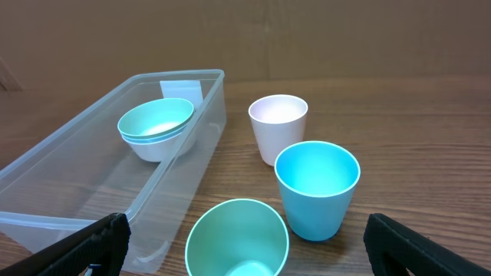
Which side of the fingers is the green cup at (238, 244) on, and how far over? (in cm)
Left 0.5 centimeters.
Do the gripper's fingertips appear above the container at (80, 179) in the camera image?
No.
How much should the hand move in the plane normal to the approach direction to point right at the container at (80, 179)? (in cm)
Left 23.1 centimeters, down 12.8 centimeters.
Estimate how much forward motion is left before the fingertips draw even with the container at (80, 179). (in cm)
~21.9 centimeters.
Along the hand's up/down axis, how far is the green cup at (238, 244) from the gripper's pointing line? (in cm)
Down 11.6 centimeters.
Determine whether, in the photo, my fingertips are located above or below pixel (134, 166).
Below.
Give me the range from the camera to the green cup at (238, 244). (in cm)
~23.1 centimeters.
